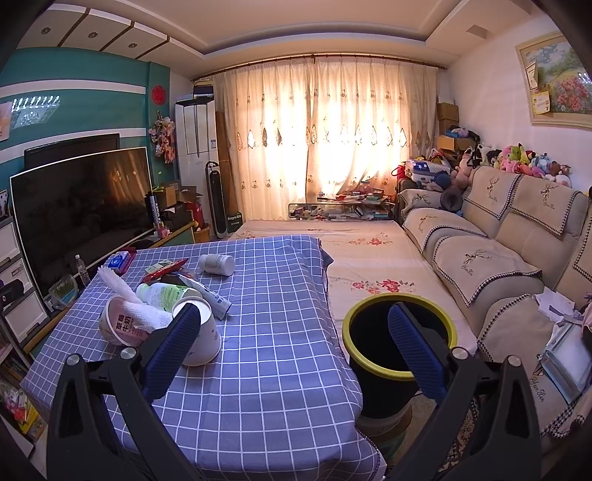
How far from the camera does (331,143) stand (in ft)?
8.79

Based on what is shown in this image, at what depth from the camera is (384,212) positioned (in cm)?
250.4

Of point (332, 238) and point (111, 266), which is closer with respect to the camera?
point (111, 266)

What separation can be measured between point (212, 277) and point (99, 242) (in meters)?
1.66

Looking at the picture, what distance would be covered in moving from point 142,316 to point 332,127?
2.89 meters

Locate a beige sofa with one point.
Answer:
[518,252]

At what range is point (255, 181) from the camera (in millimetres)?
2987

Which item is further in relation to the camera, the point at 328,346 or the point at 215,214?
the point at 215,214

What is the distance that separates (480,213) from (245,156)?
9.282 ft

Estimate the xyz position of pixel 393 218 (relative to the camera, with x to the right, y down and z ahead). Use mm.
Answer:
(1166, -282, 2491)

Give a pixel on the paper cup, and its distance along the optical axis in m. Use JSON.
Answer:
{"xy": [204, 339], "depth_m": 0.263}

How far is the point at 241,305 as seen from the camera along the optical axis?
1.341 feet

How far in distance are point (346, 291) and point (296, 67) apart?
9.075 feet

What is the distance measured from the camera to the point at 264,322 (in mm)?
363

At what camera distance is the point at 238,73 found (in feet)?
7.96

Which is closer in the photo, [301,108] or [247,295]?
[247,295]

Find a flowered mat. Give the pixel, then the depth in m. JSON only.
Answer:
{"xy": [366, 259], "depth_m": 1.653}

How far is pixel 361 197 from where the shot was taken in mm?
2656

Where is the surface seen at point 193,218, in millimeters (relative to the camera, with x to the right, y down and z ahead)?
(-1147, -274, 2414)

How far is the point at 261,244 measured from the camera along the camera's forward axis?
625 mm
